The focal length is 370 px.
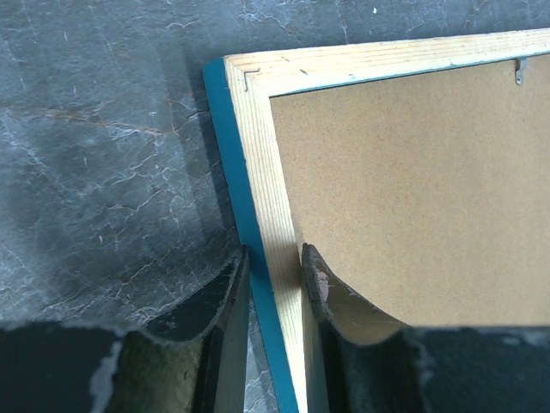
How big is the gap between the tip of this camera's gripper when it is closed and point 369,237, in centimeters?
5.4

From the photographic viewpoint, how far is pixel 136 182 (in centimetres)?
12.9

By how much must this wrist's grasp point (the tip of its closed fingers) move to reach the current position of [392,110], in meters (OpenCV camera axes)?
(0.056, -0.065, 0.028)

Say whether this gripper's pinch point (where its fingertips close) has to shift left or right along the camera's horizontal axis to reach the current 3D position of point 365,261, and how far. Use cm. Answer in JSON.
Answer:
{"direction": "right", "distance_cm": 4.4}

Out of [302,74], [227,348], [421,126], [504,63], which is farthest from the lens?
[504,63]

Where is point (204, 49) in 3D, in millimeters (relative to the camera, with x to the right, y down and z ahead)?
(-26, -58, 137)

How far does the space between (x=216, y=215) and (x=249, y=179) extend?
2.2 centimetres

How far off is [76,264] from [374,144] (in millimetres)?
132

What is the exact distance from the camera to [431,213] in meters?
0.200

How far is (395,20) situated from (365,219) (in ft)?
0.337

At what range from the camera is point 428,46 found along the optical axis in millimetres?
174

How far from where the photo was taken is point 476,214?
0.222 meters

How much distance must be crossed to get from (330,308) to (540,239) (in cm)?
26.1

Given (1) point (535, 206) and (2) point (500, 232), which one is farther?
(1) point (535, 206)

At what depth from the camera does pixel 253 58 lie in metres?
0.131

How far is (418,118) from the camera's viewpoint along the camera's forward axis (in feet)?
0.615

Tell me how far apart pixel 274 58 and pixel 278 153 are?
3.4 cm

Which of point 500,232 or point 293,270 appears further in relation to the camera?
point 500,232

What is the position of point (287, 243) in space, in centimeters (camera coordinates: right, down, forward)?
(0.5, 1.4, 14.4)

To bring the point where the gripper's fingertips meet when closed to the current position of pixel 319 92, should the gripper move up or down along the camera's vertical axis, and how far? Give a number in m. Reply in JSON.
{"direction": "up", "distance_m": 0.067}

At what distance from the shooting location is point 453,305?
8.57 inches

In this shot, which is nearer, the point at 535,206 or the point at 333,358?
the point at 333,358

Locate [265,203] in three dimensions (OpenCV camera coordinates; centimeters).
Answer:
(-0.3, -0.1, 13.8)

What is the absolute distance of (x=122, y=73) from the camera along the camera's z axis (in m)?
0.123

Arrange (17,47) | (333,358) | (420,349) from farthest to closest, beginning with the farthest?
1. (17,47)
2. (333,358)
3. (420,349)

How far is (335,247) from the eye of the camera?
168 millimetres

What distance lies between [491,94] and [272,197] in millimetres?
164
